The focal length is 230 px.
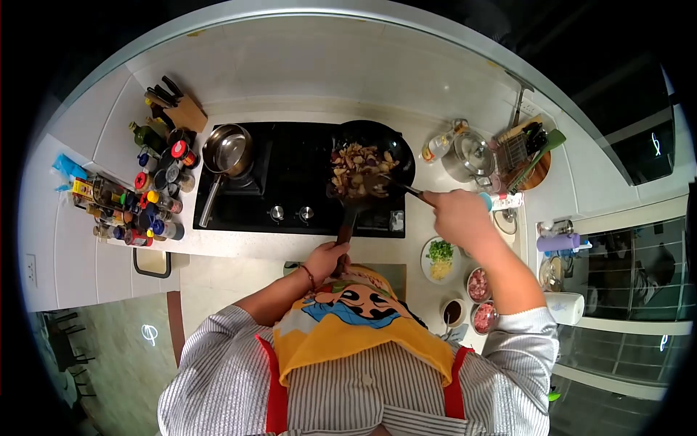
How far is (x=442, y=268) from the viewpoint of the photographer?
81.0cm

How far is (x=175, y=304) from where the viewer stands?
4.026 ft

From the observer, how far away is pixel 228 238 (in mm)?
695

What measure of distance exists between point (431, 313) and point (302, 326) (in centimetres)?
63.8

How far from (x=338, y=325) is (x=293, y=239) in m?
0.489

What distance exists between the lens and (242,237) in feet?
2.287

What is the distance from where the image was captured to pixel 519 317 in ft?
0.946

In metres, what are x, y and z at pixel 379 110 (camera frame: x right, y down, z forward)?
(0.071, -0.507, 0.824)

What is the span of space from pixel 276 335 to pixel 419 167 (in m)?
0.853

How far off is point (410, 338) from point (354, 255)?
572mm

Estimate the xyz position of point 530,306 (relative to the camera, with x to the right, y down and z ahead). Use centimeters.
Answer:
(29.5, 12.8, 29.6)

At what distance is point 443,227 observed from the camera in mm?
349

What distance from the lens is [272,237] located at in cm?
71.0

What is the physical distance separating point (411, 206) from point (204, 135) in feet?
2.943

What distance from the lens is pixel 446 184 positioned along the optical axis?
3.013 ft

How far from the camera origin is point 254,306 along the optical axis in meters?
0.391

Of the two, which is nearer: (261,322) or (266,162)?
(261,322)

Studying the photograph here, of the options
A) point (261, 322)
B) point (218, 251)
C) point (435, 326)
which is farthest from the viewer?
point (435, 326)

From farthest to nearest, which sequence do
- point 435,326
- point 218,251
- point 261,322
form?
point 435,326
point 218,251
point 261,322

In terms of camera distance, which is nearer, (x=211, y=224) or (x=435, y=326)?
(x=211, y=224)

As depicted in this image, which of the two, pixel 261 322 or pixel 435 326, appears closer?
pixel 261 322

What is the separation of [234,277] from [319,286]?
1.235 m

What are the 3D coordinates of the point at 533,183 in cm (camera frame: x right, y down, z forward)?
(76.4, -22.2, 76.8)
